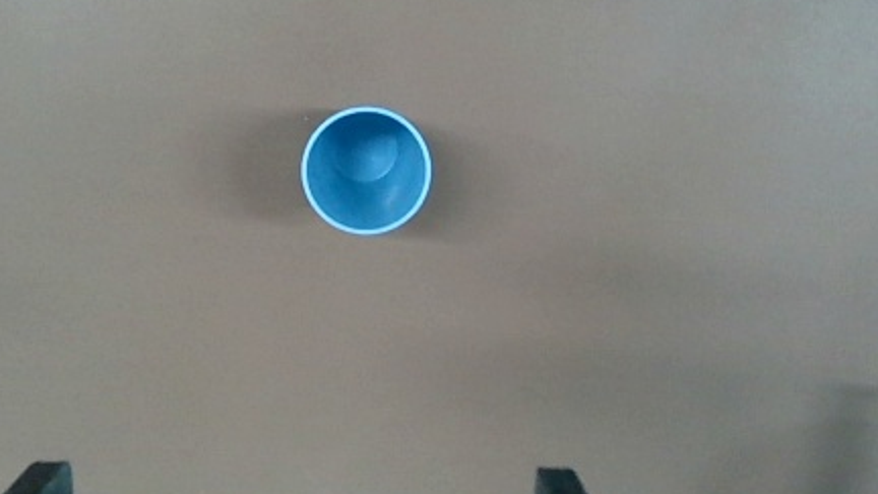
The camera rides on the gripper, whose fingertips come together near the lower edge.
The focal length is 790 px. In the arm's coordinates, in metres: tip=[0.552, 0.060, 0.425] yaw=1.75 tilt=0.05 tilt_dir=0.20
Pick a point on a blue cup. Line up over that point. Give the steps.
Blue cup: at (364, 171)
Going straight down, the gripper lands at: (340, 201)
Offset right in the picture ~ 0.017 m
Offset up in the picture ~ 0.011 m
Picture right, in the arm's axes = (cos(yaw), sin(yaw)) = (cos(1.75), sin(1.75)) = (-0.178, 0.984)
Picture up, in the arm's axes = (-sin(yaw), cos(yaw)) = (-0.984, -0.178)
Move = offset right * picture right + offset up * picture up = 0.017 * (-0.178, 0.984) + 0.011 * (-0.984, -0.178) = (-0.014, 0.015) m
Goal = tip + move = (0.552, 0.060) + (-0.014, 0.015) = (0.538, 0.075) m
Length of the move = sqrt((-0.014)**2 + 0.015**2) = 0.021 m
Lined up before the move (within 0.02 m)? 0.021 >= 0.02, so no
